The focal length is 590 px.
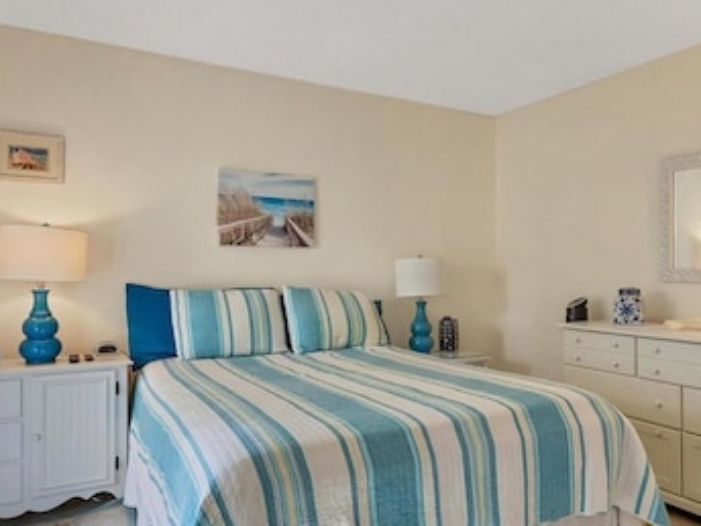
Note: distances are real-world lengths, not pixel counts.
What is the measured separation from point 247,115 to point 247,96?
0.37ft

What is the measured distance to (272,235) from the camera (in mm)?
3685

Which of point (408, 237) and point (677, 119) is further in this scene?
point (408, 237)

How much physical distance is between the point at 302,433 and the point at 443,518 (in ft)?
1.60

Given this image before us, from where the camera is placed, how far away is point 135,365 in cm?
303

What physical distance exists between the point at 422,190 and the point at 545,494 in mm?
2674

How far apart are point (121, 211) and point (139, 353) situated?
0.81 metres

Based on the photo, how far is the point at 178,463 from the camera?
174 cm

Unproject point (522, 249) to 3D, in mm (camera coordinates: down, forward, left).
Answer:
(-96, 4224, -1282)

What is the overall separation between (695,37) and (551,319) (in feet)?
6.31

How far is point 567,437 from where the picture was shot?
75.5 inches

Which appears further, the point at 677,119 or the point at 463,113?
the point at 463,113

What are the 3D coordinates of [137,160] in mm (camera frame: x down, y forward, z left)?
(-571, 3359, 1167)

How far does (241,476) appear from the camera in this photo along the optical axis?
149 centimetres

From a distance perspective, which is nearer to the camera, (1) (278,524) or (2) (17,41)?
(1) (278,524)

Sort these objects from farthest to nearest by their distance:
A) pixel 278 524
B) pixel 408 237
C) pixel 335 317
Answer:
pixel 408 237 > pixel 335 317 > pixel 278 524

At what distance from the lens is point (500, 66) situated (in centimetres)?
343

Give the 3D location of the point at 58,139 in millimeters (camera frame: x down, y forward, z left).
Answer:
(-641, 3182, 1506)

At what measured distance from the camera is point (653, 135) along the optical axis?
325 cm

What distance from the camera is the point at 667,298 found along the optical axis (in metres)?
3.17

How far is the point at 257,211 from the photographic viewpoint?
3.65m

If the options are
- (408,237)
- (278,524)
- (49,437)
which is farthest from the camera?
(408,237)

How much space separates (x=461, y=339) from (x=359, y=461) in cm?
280
